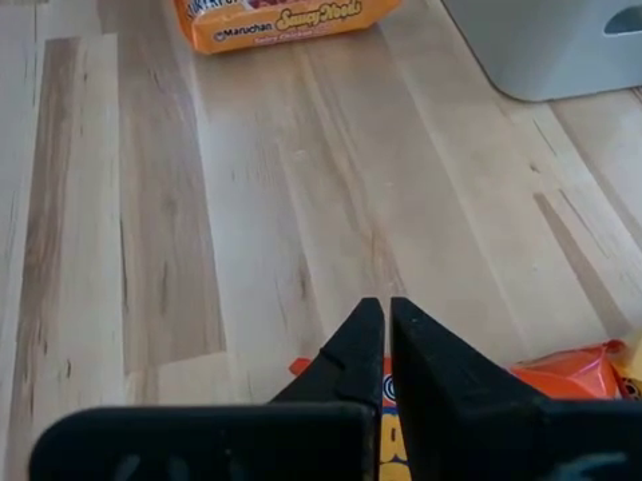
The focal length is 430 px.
1. Camera distance of pixel 183,368?
192 millimetres.
2. i need the depth for pixel 159,250
219 millimetres.
3. What is the depth value of pixel 504,221?
233 millimetres.
4. How far from the camera would you say pixel 574,60 is?
246 millimetres.
5. Which is further off, pixel 145,51 or pixel 237,365?
Pixel 145,51.
